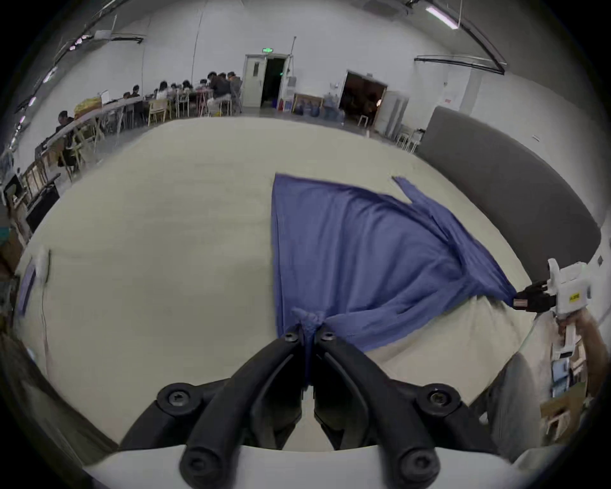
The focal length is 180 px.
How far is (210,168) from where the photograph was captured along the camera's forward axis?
0.385 m

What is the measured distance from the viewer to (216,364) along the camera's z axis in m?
0.134

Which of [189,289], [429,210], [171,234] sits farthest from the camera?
[429,210]

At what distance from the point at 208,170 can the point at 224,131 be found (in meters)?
0.464

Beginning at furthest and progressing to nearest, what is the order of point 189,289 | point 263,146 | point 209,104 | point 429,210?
point 209,104 > point 263,146 > point 429,210 > point 189,289

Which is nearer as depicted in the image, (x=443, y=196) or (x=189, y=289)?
(x=189, y=289)

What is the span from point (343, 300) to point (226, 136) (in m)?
0.743

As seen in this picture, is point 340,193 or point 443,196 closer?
point 340,193

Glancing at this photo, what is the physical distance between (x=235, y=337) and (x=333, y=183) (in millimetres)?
365

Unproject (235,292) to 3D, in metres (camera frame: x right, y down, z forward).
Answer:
(-0.080, 0.054, 0.191)

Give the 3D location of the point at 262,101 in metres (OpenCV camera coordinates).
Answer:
(-1.621, -5.379, 5.259)

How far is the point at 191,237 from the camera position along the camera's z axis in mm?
232

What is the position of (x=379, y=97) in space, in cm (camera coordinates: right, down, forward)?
(291.2, -584.0, 520.6)

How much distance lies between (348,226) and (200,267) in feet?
0.780

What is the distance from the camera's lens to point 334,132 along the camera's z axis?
100.1cm

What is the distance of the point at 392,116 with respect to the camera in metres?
4.753

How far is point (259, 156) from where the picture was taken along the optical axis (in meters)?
0.476

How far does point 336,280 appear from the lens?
9.11 inches

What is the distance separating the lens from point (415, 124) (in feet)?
18.319

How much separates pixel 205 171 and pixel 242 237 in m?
0.254

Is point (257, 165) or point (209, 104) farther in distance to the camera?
point (209, 104)

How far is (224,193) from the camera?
0.320 meters

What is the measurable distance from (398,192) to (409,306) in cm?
43.3
